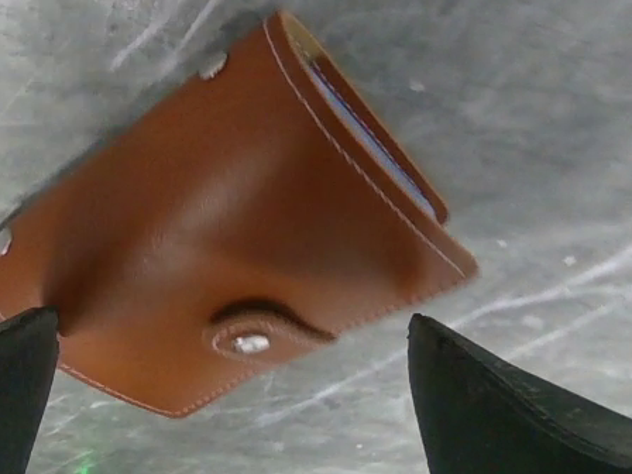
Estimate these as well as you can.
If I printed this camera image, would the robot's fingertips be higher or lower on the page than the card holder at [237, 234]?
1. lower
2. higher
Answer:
1. lower
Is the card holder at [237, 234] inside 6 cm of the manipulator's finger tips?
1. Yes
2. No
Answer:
1. Yes
